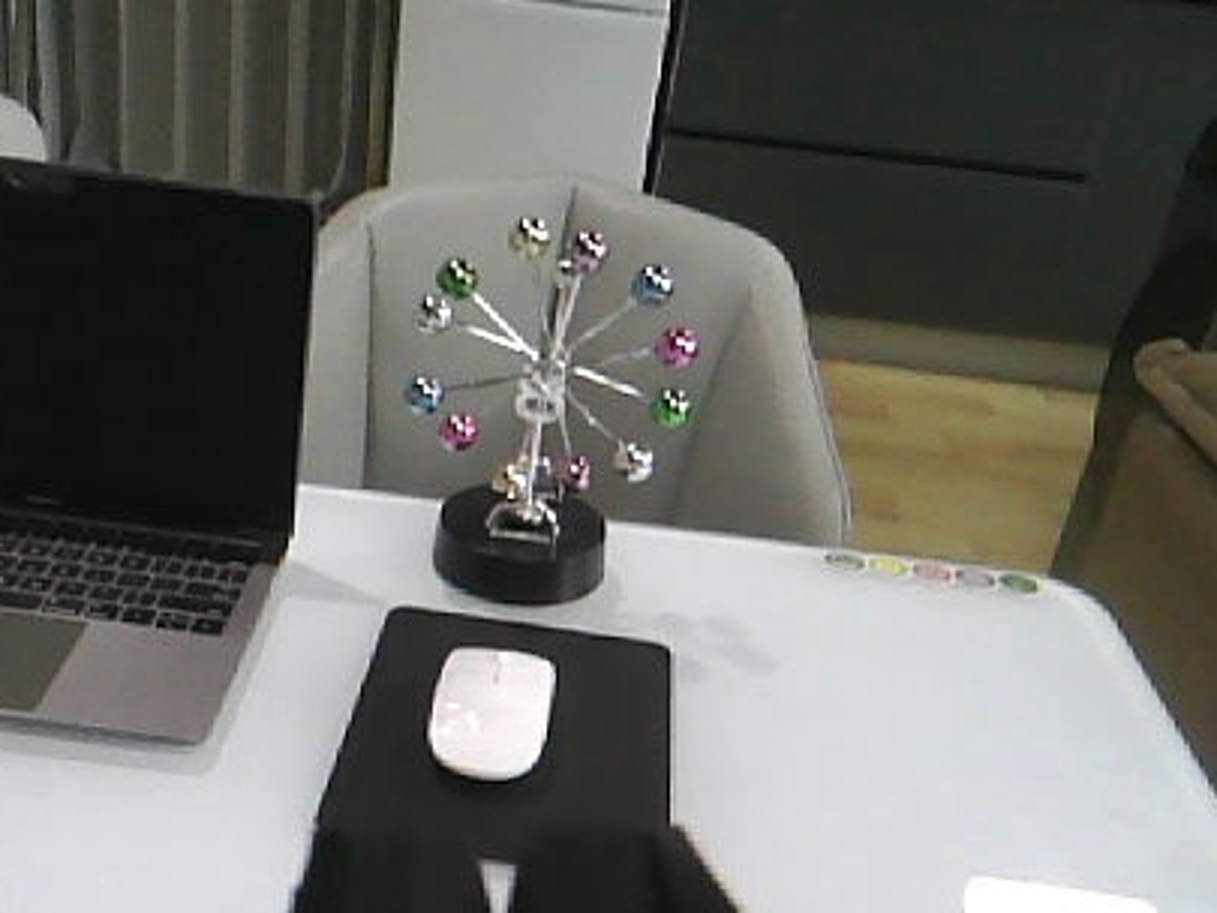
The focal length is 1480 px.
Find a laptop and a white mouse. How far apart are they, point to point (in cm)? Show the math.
Laptop: at (40, 509), depth: about 89.0 cm
White mouse: at (494, 695), depth: about 74.1 cm
Offset across the image: about 28.7 cm
Depth offset = 89.0 - 74.1 = 14.9 cm
Straight-line distance = sqrt(offset across the image^2 + depth offset^2) = sqrt(28.7^2 + 14.9^2) = 32.3 cm
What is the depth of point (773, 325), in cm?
106.5
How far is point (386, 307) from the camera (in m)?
1.106
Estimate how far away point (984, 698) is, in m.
0.828
